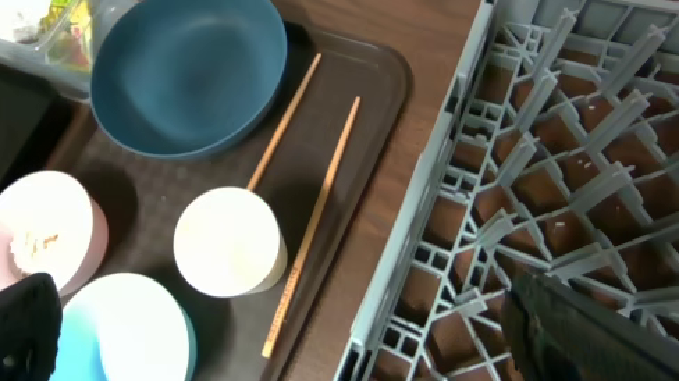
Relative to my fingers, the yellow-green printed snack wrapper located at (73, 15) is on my left.
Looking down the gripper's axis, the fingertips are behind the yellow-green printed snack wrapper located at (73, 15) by 37 centimeters.
